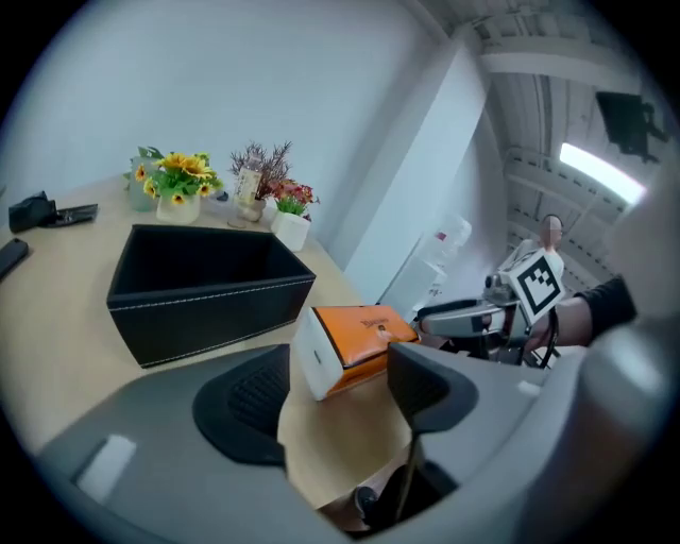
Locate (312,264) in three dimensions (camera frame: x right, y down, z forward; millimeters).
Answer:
(-76, -19, 454)

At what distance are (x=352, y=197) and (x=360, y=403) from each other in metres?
1.06

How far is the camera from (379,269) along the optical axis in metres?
1.12

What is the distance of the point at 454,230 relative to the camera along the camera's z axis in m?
1.13

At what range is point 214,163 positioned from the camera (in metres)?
0.57

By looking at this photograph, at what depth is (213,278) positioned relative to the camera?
21.1 cm

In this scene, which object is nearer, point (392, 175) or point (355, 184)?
point (392, 175)

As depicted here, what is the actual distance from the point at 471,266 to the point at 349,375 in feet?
9.58

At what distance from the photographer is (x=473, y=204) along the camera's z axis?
1.62 m

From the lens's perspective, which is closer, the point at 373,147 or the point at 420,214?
the point at 373,147

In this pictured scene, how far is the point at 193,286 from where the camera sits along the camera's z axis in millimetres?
187

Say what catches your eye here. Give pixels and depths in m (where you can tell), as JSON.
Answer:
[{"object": "container", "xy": [202, 286]}, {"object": "orange box", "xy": [356, 341], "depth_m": 0.161}]

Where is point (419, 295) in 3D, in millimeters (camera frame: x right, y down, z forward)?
(682, 218, 1284)

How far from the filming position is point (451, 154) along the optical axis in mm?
824

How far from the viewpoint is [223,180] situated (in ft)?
2.09

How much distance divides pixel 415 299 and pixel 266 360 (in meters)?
1.43

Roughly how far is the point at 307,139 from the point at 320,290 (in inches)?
32.43

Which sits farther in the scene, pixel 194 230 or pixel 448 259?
pixel 448 259
